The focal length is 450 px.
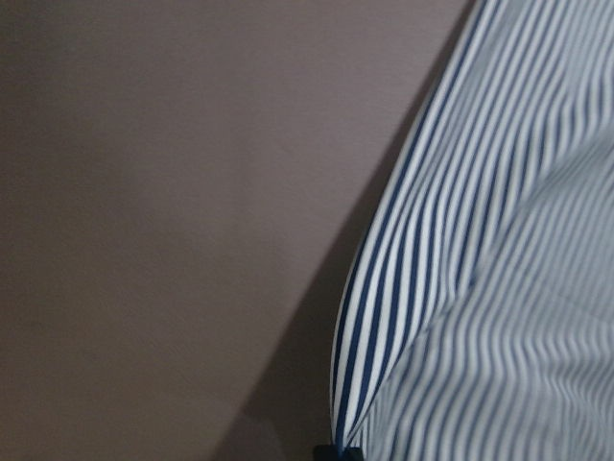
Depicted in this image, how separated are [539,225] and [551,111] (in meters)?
0.058

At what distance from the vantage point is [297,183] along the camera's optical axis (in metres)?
0.189

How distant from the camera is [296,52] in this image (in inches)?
7.52

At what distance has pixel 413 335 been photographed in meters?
0.183

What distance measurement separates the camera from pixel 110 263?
6.52 inches

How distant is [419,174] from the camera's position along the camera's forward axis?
203 millimetres

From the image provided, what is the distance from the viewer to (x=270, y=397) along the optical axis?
183 mm

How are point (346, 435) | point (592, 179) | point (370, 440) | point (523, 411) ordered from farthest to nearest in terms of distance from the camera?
point (592, 179)
point (523, 411)
point (370, 440)
point (346, 435)

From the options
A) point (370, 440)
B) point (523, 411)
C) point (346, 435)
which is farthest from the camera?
point (523, 411)

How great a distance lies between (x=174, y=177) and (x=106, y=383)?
0.081 meters

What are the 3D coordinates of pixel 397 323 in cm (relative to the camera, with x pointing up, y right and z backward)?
(-3.6, 3.6, -17.7)

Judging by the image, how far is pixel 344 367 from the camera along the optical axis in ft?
0.546

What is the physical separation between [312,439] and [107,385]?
0.279ft

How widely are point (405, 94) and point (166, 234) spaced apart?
0.124 metres

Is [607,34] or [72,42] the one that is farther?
[607,34]

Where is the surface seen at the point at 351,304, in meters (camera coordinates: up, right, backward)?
(-0.028, 0.017, -0.175)

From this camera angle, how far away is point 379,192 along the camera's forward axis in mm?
201

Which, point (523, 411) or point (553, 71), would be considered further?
point (553, 71)

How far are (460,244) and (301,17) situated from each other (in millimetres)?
122

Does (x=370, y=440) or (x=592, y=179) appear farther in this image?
(x=592, y=179)

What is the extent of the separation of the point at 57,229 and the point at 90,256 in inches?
0.59

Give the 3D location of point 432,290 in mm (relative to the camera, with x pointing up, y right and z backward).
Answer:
(-25, 53, -191)

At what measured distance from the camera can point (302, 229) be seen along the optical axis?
0.621ft
